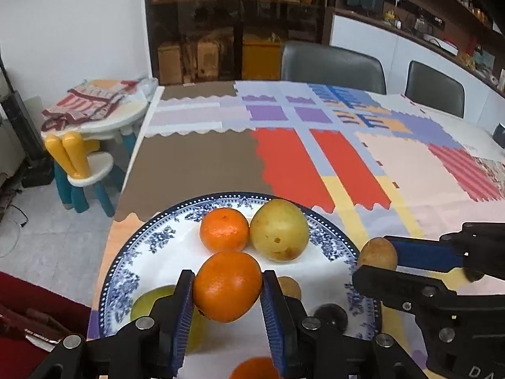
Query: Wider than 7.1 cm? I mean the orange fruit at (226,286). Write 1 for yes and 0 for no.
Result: 0
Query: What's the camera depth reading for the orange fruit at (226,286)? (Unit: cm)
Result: 9.7 cm
